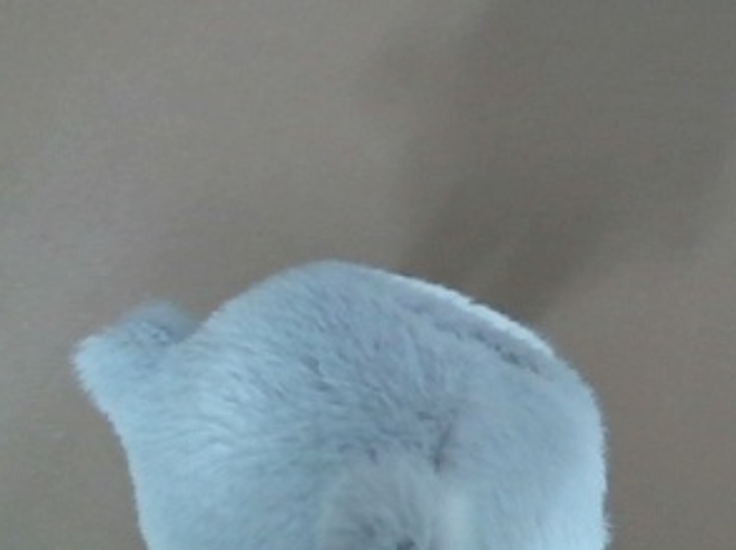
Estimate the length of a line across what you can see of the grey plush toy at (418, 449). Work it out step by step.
Actual span ≈ 9.1 cm
Opposite edges: (142, 527), (594, 400)
Span in the image = √((594 − 142)² + (527 − 400)²) = 470 px
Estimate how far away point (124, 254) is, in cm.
31.6
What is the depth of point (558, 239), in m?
0.319
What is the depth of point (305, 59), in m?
0.301
